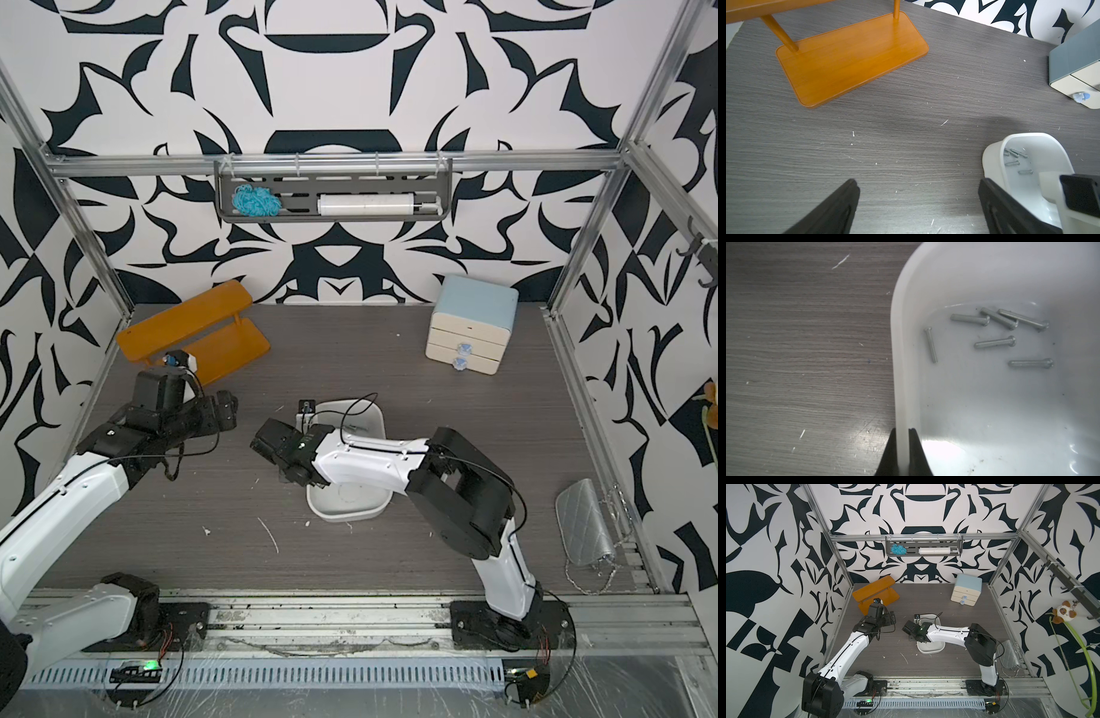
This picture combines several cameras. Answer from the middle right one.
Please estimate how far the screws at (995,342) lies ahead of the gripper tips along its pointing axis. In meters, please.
Something like 0.056 m.
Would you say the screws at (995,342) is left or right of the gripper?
Right, that's it.
